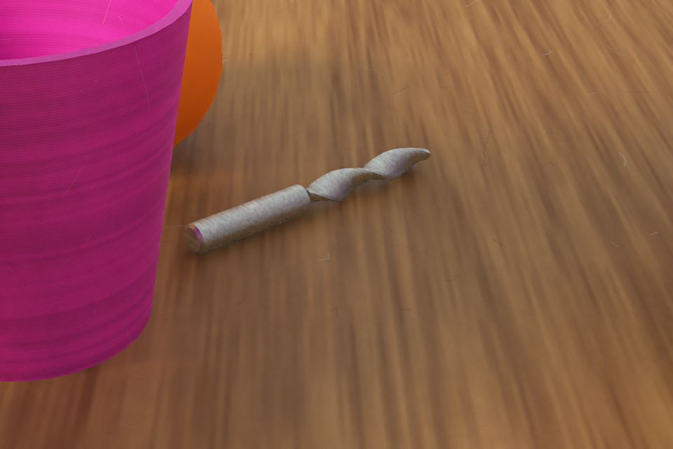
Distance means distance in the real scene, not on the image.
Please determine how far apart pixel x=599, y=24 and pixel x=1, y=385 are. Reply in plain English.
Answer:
Straight-line distance, pixel x=599, y=24 to pixel x=1, y=385: 29.8 centimetres.
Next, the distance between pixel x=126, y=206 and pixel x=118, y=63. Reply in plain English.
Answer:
Pixel x=118, y=63 lies at a distance from pixel x=126, y=206 of about 3.6 centimetres.
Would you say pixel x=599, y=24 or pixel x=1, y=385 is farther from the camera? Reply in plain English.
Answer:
Between pixel x=599, y=24 and pixel x=1, y=385, the greater distance from the camera belongs to pixel x=599, y=24.
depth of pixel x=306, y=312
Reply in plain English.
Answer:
Pixel x=306, y=312 lies at roughly 30.5 centimetres from the camera.
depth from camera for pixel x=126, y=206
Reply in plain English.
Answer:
The distance from the camera to pixel x=126, y=206 is 26.4 centimetres.
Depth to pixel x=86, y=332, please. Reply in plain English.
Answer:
The depth of pixel x=86, y=332 is 27.6 centimetres.
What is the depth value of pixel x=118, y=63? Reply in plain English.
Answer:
The picture puts pixel x=118, y=63 at a depth of 24.1 centimetres.
